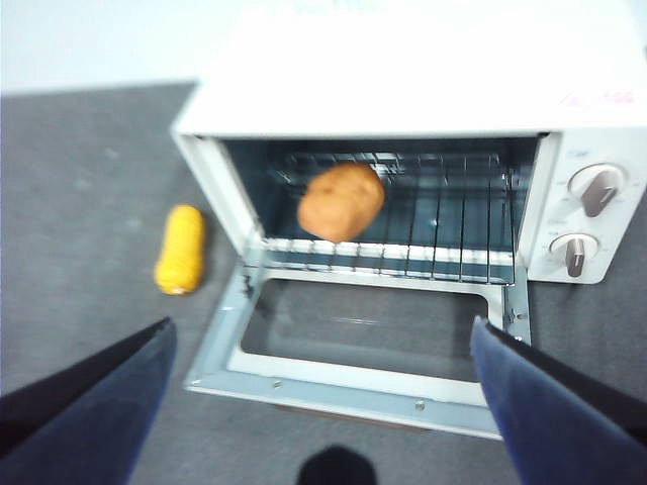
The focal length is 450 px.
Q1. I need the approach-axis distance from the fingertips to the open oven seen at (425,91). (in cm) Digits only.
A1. 25.1

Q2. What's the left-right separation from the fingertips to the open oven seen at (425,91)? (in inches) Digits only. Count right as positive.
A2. 2.8

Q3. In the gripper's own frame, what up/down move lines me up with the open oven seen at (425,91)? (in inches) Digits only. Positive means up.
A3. 2.1

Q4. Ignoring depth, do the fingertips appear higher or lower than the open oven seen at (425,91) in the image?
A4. lower

